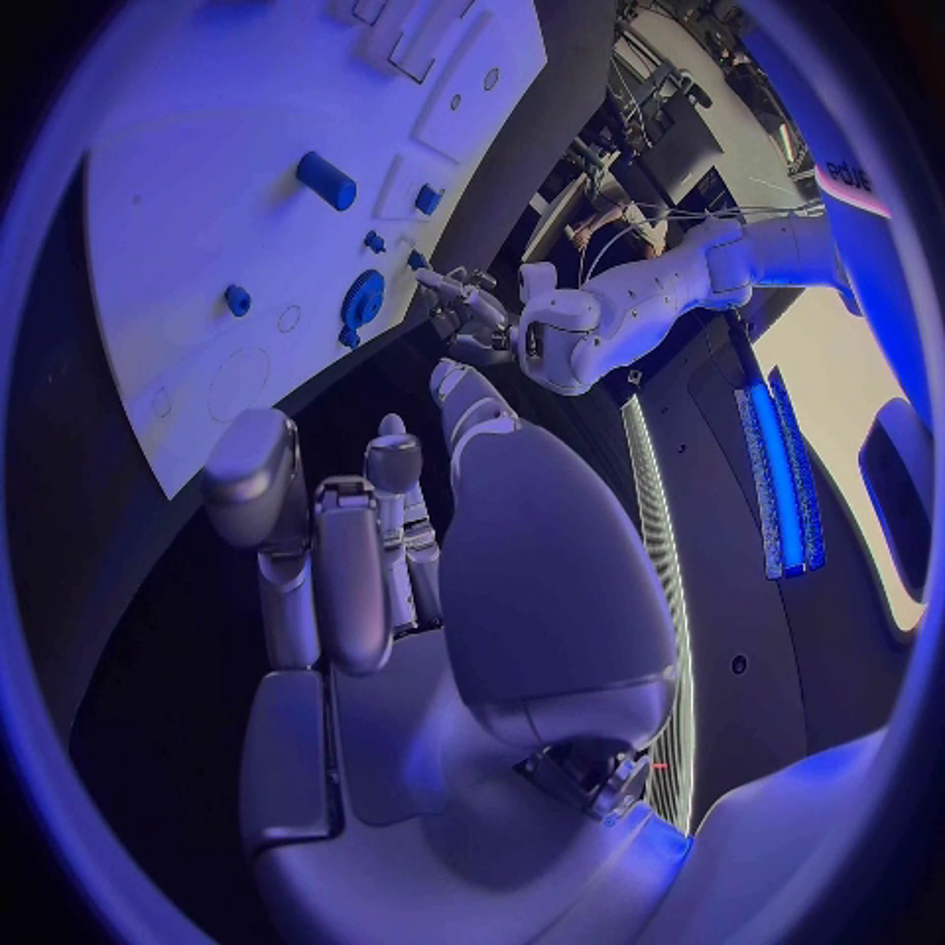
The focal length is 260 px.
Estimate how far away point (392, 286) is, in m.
0.316
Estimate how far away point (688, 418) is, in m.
1.978
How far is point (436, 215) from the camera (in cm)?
27.4
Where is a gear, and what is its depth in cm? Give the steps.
Location: (363, 300)
Edges: (342, 342), (378, 272)
Apparent size = sqrt((378 - 342)^2 + (342 - 272)^2) = 79 px
Actual size ≈ 7.5 cm
Distance = focal length * actual size / apparent size = 260 * 7.5 / 79 = 24.7 cm
